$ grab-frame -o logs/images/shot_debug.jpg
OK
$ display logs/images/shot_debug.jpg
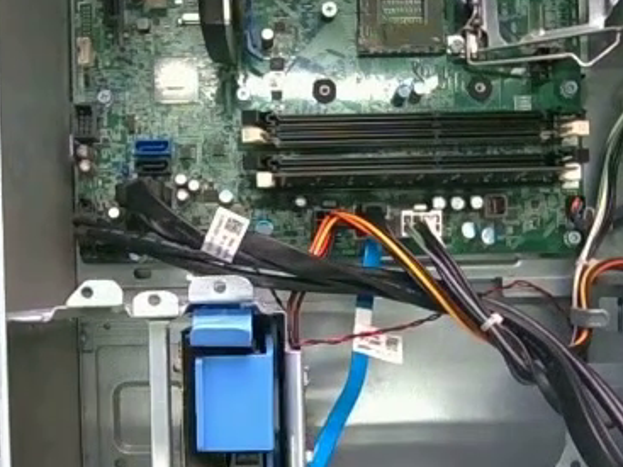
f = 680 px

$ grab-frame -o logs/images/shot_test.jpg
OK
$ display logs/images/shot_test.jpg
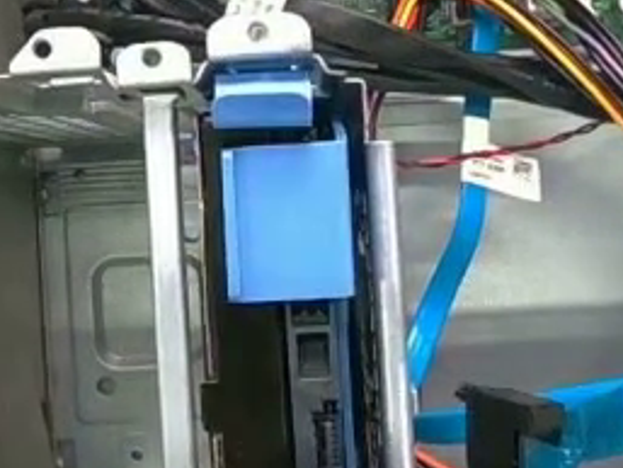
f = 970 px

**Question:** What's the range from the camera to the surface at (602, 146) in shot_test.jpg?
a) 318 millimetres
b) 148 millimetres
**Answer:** a

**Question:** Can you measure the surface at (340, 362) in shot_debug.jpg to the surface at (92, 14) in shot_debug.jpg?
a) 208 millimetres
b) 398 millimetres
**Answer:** a

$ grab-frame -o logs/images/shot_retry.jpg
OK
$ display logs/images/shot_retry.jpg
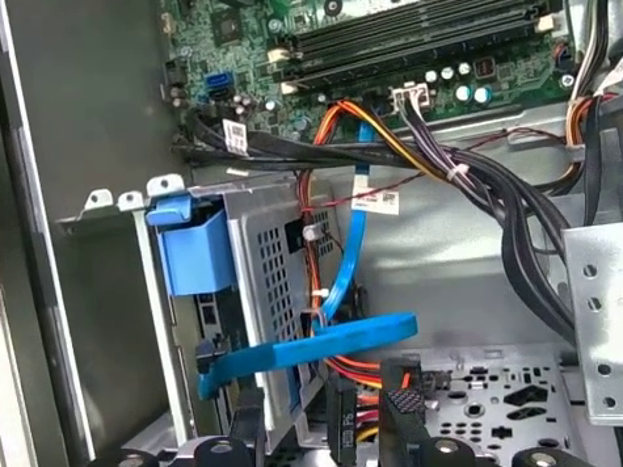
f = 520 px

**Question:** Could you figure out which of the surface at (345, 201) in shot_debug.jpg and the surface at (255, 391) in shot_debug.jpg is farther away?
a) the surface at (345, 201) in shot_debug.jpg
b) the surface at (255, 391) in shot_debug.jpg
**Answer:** a

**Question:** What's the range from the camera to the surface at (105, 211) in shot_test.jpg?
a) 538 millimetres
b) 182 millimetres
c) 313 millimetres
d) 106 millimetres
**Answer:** c

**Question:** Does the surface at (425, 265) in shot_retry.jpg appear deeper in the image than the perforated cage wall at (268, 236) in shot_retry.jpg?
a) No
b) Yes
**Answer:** b

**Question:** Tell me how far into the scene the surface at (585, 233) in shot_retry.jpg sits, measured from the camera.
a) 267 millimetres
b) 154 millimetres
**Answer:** b

